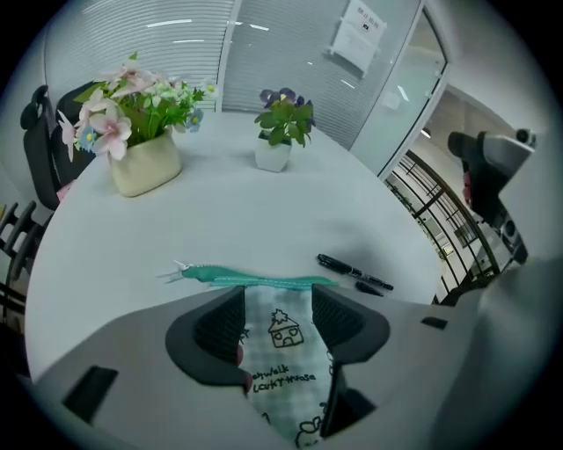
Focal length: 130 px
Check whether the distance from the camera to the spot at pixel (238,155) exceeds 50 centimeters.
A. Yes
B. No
B

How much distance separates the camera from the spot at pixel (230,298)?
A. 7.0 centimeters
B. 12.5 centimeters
A

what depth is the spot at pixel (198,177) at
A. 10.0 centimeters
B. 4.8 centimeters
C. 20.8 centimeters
C

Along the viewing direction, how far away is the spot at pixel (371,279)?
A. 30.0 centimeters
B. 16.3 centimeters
B

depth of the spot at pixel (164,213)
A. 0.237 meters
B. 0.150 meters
B

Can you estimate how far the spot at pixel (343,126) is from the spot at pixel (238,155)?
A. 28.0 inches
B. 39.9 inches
B

